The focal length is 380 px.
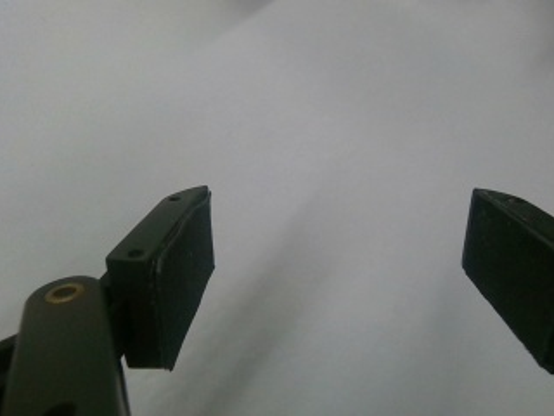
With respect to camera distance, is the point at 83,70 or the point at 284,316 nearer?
the point at 284,316

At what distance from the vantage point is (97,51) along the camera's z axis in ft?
0.658

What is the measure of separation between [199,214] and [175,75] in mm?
131

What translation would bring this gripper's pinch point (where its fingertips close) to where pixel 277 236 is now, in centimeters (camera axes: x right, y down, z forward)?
(-1.7, 1.0, 5.2)

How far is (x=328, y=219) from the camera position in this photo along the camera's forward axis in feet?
0.553

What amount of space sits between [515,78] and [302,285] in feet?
0.632

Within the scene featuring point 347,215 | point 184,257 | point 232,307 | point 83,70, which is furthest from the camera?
point 83,70

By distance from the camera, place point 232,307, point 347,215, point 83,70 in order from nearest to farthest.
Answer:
point 232,307, point 347,215, point 83,70

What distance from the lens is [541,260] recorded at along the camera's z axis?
71 millimetres

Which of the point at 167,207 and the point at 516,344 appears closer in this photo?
the point at 167,207

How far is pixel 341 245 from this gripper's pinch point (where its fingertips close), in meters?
0.056

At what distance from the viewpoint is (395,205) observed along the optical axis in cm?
17.6

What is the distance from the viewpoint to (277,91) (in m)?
0.201

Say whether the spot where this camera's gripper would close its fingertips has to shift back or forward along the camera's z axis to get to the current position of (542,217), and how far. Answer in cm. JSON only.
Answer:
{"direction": "back", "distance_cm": 3.2}

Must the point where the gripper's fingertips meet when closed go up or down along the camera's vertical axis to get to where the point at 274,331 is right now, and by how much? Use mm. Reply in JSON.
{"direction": "down", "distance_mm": 46}

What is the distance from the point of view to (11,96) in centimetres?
18.2

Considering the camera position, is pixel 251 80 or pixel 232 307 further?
pixel 251 80

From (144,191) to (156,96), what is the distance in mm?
54

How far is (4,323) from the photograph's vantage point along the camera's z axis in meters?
0.138

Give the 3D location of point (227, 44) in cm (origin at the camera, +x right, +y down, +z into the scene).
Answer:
(-2.7, -9.2, 21.2)

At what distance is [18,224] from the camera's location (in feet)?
0.506

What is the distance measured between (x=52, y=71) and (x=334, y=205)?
6.02 inches

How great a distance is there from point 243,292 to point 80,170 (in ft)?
0.291

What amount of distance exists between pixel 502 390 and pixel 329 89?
0.163 m

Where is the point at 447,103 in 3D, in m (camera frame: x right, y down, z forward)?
(0.098, -0.060, 0.210)

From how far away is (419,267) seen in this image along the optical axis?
16.2cm

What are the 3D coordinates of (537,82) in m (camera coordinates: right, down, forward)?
(0.165, -0.080, 0.226)
